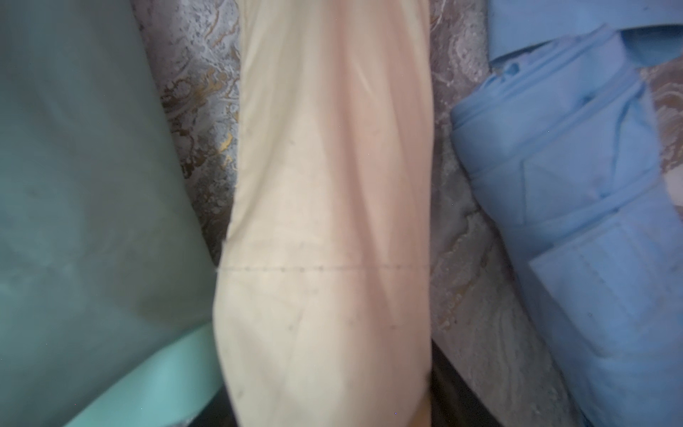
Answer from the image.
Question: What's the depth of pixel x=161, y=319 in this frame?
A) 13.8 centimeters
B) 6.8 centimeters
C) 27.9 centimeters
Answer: B) 6.8 centimeters

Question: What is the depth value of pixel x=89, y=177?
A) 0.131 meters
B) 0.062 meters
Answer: B) 0.062 meters

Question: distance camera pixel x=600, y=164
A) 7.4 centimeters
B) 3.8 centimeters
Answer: A) 7.4 centimeters

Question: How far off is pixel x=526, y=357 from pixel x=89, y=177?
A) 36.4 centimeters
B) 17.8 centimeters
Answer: B) 17.8 centimeters

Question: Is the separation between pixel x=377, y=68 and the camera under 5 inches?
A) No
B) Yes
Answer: B) Yes

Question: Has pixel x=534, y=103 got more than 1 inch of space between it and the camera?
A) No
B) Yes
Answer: B) Yes

